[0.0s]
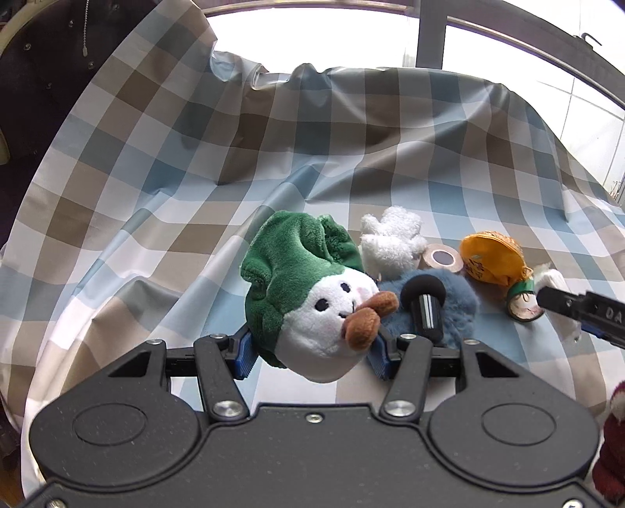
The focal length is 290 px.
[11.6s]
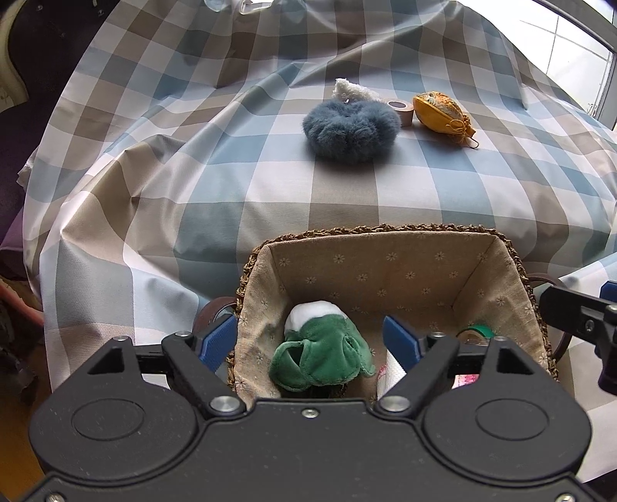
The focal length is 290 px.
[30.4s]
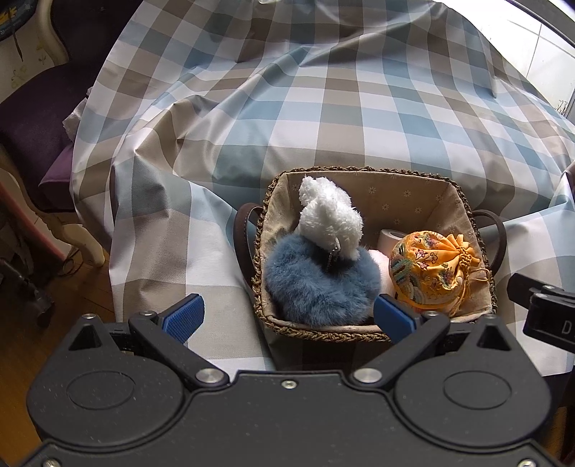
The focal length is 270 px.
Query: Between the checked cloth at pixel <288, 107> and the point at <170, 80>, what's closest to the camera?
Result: checked cloth at pixel <288, 107>
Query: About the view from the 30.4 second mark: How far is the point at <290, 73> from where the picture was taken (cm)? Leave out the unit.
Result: 47.3
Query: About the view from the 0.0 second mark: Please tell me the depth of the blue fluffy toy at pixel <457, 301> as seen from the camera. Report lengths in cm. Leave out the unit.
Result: 21.5
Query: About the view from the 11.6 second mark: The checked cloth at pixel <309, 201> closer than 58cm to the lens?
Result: Yes
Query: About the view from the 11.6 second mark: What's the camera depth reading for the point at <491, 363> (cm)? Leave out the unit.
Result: 6.9
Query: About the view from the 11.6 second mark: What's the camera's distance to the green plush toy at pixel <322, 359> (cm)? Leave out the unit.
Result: 20.2
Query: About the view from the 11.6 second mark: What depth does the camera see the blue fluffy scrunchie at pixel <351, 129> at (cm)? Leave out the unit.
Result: 26.5
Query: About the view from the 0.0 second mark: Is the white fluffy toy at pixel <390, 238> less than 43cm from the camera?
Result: Yes
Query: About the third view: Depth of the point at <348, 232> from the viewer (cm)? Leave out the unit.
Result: 21.5
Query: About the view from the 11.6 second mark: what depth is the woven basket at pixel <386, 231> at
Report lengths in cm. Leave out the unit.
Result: 23.1
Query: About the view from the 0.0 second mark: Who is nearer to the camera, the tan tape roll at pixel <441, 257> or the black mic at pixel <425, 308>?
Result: black mic
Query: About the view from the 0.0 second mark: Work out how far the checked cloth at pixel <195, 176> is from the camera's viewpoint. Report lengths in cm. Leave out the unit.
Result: 45.9
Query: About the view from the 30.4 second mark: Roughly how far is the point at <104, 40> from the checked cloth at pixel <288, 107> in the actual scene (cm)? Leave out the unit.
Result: 54.2
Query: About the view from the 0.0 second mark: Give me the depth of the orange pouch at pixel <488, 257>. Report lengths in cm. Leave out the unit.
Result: 25.3
